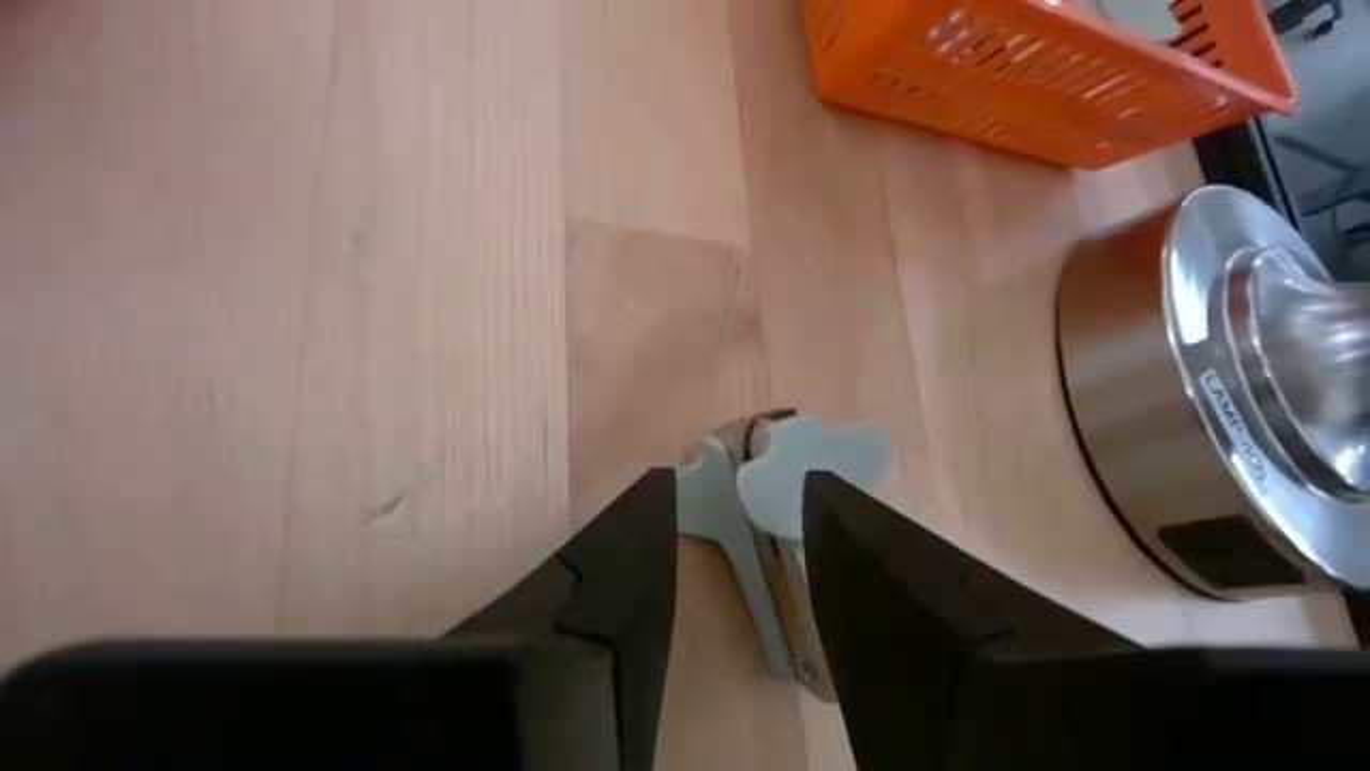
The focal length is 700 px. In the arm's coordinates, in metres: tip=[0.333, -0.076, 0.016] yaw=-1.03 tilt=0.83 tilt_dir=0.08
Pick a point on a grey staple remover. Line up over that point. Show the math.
Grey staple remover: at (754, 476)
Where the gripper would land: (661, 532)
Offset right in the picture ≈ 0.008 m
Offset up in the picture ≈ 0.007 m
Picture right, in the arm's axes = (cos(yaw), sin(yaw)) = (cos(-1.03), sin(-1.03)) = (0.515, -0.857)
Picture up, in the arm's axes = (-sin(yaw), cos(yaw)) = (0.857, 0.515)
Move = offset right × picture right + offset up × picture up = 0.008 × (0.515, -0.857) + 0.007 × (0.857, 0.515) = (0.010, -0.003) m
New position = tip + move = (0.333, -0.076) + (0.010, -0.003) = (0.343, -0.079) m
Length of the move = √(0.010² + (-0.003)²) = 0.010 m
Lined up before moving (within 0.02 m)? 0.010 < 0.02, so yes
